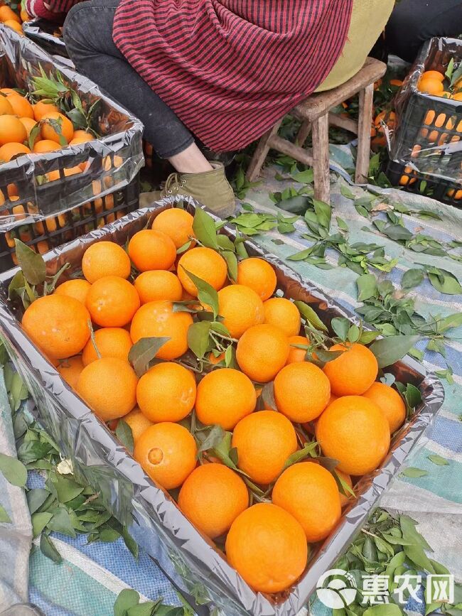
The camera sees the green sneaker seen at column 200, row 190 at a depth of 4 feet.
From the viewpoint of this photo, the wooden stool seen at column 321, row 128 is 5 feet away.
